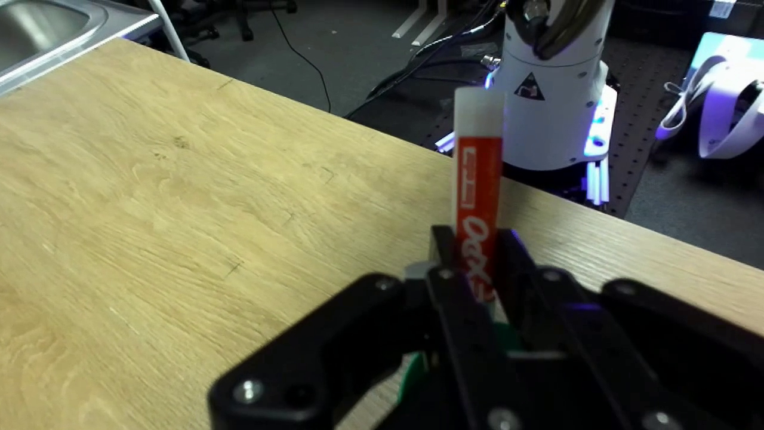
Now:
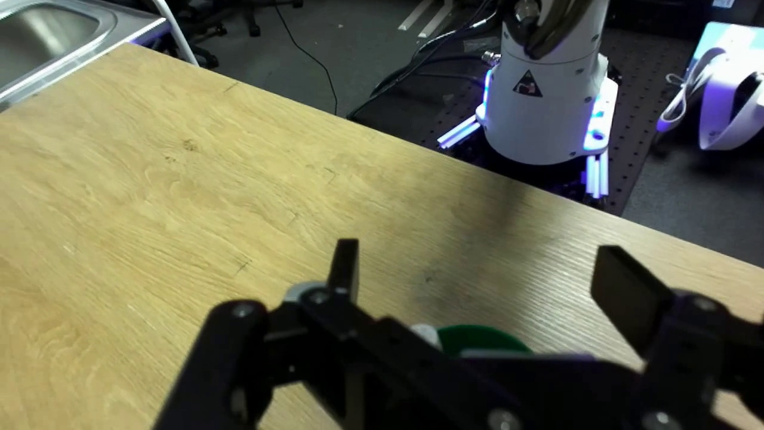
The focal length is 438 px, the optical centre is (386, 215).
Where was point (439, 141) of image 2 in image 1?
[437, 144]
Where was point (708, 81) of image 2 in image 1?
[709, 89]
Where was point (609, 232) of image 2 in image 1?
[618, 237]
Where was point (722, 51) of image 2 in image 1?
[722, 59]
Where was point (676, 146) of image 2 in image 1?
[674, 155]
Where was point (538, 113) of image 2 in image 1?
[540, 117]
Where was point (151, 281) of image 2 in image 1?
[136, 283]
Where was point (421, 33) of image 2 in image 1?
[415, 41]
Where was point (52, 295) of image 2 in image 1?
[29, 297]
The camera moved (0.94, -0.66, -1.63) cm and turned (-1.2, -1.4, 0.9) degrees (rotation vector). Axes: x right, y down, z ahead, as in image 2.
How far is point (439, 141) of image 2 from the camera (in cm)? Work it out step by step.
Match in image 1: (437, 144)
Lens distortion: small
Without the rotation = (437, 144) rotated by (1.2, 1.4, -0.9) degrees = (447, 133)
Shift in x = 447 − 439 = 8 px, too small to triangulate
Depth by eye ≈ 63.1 cm
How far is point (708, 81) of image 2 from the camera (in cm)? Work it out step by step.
Match in image 1: (709, 89)
Lens distortion: small
Without the rotation = (709, 89) rotated by (1.2, 1.4, -0.9) degrees = (726, 71)
Shift in x = 726 − 708 = 18 px
Pixels from centre = 726 − 386 = 340 px
Depth = (focal length × move right − pixels from centre × move ahead) ÷ shift = (438 × 0.94 − 340 × (-1.63)) ÷ 18 = (411.72 − (-554.2)) ÷ 18 = 965.92 ÷ 18 = 53.7 cm
